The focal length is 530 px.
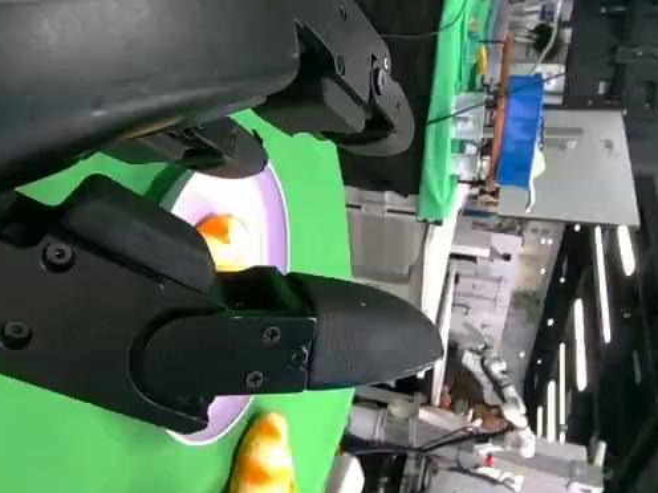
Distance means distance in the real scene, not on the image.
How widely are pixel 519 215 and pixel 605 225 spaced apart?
9.12 inches

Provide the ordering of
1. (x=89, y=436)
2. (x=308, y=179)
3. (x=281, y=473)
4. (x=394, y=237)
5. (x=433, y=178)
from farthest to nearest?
(x=394, y=237), (x=433, y=178), (x=308, y=179), (x=281, y=473), (x=89, y=436)

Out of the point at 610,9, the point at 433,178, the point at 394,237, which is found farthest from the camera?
the point at 610,9

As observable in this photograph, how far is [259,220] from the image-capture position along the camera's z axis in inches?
15.95

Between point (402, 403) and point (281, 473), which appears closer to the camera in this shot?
point (281, 473)

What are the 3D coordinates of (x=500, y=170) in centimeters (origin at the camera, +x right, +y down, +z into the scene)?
(37.8, -17.0, 115.9)

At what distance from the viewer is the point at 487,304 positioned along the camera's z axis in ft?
24.157

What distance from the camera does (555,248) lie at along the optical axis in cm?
660.4

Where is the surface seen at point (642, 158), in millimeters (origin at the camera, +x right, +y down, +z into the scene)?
(1272, -361, 2137)

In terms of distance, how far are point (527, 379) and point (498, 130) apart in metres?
6.406

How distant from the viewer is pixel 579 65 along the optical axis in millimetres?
2181

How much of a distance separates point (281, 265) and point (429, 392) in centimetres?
286.8

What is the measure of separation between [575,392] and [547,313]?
1215 millimetres

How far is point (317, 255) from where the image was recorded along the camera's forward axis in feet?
1.965

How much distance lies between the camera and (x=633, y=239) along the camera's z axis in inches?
236.39

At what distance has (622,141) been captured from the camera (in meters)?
1.568

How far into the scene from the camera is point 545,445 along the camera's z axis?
3143 millimetres

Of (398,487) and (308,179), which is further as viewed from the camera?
(398,487)

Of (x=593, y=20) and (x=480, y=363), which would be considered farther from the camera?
(x=480, y=363)

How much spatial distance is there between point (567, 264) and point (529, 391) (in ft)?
5.463

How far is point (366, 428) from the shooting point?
295.0 centimetres

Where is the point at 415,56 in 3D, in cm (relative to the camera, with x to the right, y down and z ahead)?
(15.6, -34.5, 93.5)

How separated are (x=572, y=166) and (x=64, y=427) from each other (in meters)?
1.546
